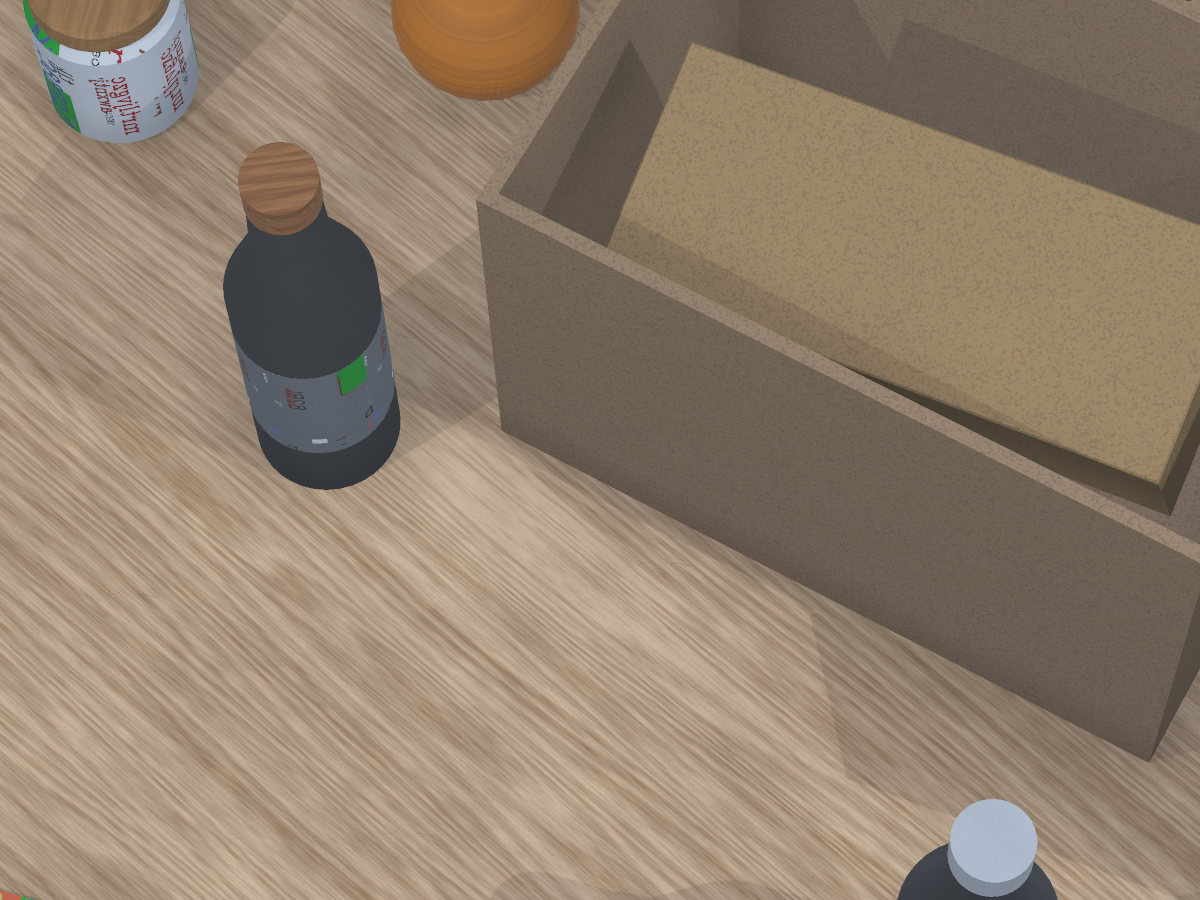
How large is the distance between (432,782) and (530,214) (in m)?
0.269

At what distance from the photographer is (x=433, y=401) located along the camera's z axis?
1.817 meters

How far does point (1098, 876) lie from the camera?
173.2 cm

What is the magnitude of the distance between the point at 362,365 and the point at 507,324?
60 millimetres

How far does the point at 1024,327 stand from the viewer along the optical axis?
160.1cm

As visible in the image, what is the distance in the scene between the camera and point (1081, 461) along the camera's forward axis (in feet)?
5.263

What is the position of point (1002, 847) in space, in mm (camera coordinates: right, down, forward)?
(138, 137, 1497)

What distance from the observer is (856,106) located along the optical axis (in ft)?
5.340

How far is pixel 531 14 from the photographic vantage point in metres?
1.813

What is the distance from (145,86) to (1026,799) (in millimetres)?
470

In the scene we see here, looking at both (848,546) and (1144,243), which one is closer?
(1144,243)

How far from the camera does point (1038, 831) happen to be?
174.0 cm

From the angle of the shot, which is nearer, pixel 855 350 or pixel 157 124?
pixel 855 350

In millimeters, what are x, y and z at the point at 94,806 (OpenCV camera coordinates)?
(-203, 143, 1753)

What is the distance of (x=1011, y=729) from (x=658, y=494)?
0.172m

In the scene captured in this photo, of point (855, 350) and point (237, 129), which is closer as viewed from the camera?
point (855, 350)

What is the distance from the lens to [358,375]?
67.45 inches
